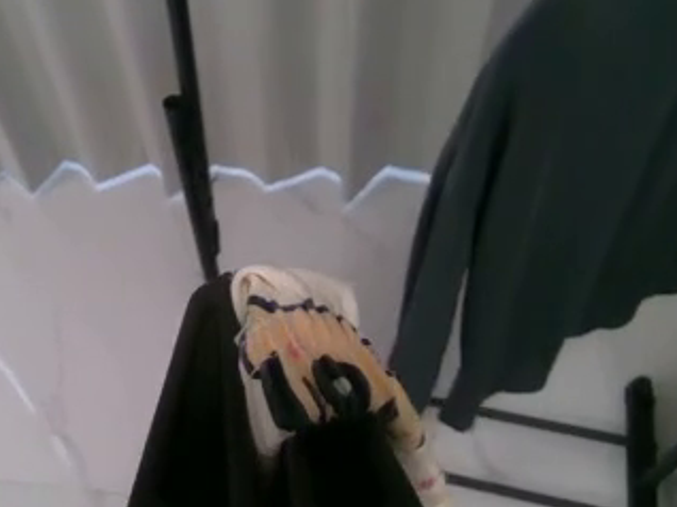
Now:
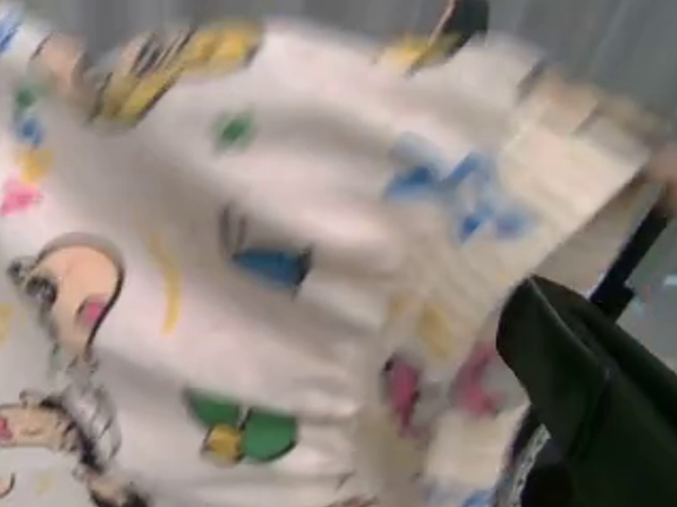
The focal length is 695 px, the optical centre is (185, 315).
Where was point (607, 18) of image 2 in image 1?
out of view
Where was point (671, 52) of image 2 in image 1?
out of view
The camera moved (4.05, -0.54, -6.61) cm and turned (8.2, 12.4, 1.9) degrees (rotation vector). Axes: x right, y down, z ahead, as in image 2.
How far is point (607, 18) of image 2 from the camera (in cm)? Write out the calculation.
Same point in image 1: out of view, so can't triangulate
Depth ≈ 123.3 cm
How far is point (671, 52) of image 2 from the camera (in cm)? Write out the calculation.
Same point in image 1: out of view, so can't triangulate
Depth ≈ 129.3 cm
